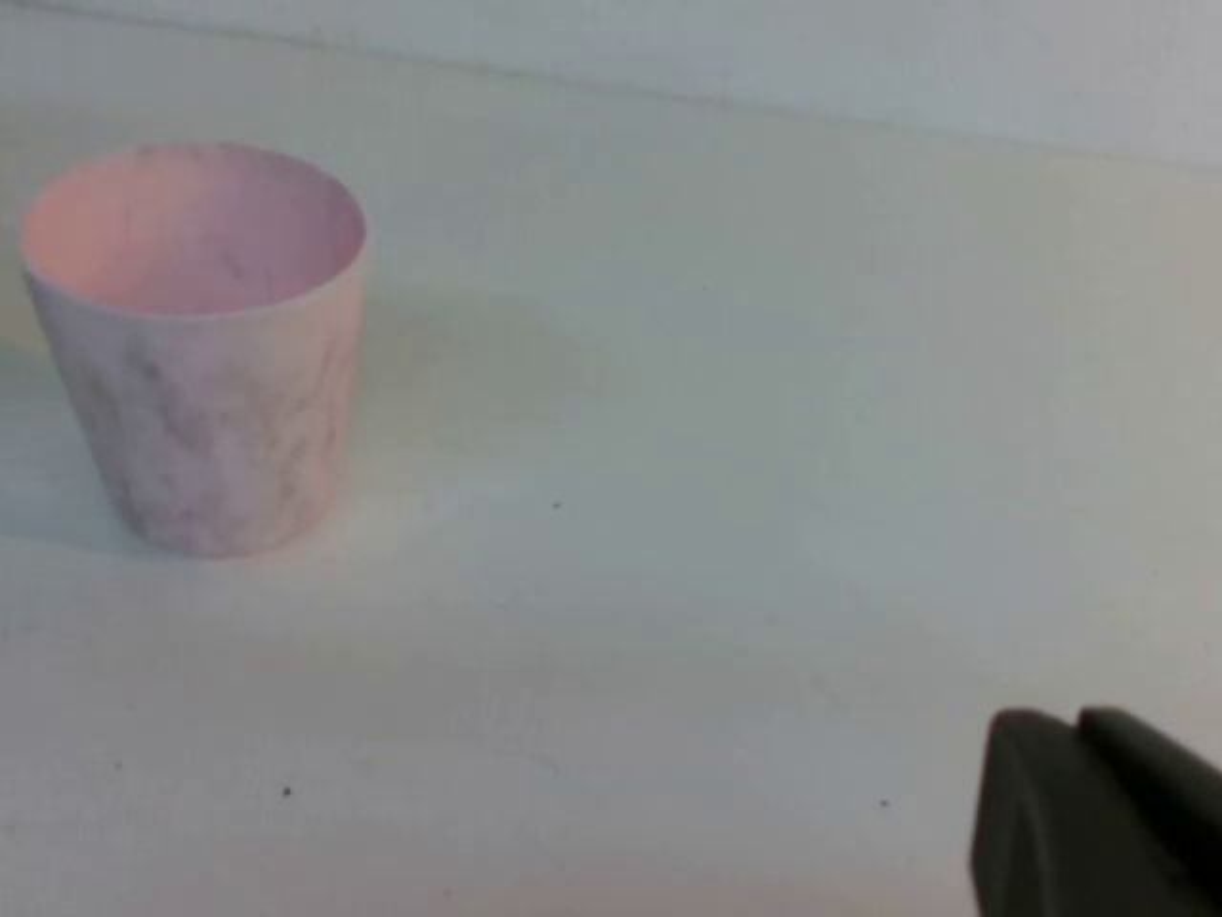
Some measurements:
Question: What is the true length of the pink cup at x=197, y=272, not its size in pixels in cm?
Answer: 10.5 cm

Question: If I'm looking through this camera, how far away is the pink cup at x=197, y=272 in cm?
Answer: 31.2 cm

